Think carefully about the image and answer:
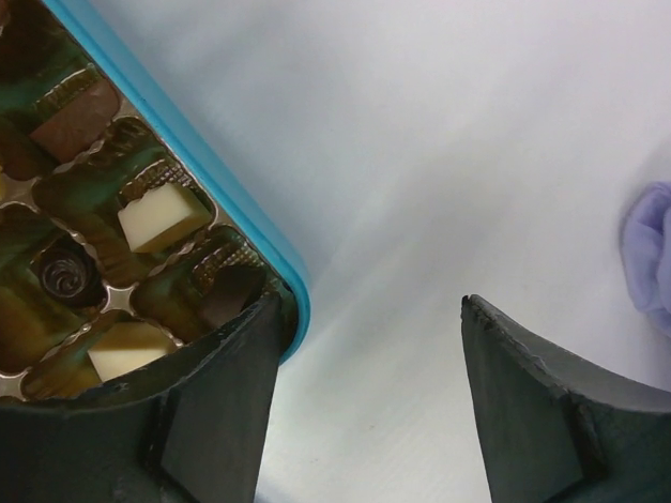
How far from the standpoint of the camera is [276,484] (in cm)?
21.5

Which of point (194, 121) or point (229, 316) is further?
point (194, 121)

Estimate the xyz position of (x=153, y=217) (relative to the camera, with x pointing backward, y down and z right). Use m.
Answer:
(-0.163, -0.011, -0.061)

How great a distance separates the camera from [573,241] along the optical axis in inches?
8.37

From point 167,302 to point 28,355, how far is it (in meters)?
0.047

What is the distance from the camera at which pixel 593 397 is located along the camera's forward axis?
0.212ft

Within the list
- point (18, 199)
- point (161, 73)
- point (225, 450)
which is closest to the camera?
point (225, 450)

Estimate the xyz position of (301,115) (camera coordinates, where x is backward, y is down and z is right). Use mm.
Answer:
(-198, -58, -14)

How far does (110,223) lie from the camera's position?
6.54 inches

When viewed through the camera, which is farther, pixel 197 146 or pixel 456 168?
pixel 456 168

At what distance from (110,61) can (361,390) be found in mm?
160

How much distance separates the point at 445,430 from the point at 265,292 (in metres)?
0.117

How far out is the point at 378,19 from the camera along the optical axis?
0.643ft

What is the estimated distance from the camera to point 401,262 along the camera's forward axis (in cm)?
20.8

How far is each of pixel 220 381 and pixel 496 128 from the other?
0.554 ft

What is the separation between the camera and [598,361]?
22.0cm

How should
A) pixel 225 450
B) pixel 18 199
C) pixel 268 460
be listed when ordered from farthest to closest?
pixel 268 460 → pixel 18 199 → pixel 225 450

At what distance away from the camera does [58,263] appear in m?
0.165

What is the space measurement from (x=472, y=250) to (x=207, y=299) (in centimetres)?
11.7

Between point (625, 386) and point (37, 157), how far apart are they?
7.01 inches

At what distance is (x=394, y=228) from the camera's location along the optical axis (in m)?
0.206

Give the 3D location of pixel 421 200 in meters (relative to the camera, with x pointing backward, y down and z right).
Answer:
(-0.205, -0.023, 0.039)

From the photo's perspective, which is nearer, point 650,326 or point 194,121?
point 194,121
